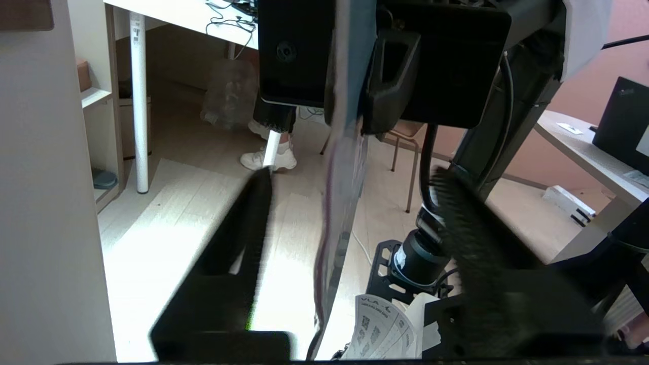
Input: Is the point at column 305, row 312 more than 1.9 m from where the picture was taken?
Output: No.
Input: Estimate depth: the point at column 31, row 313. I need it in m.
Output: Around 0.363 m.
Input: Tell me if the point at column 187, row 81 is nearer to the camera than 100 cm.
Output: No.
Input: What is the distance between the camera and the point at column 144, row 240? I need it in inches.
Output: Its depth is about 45.9 in.
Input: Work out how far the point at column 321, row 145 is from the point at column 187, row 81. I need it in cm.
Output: 100.4 cm or so.
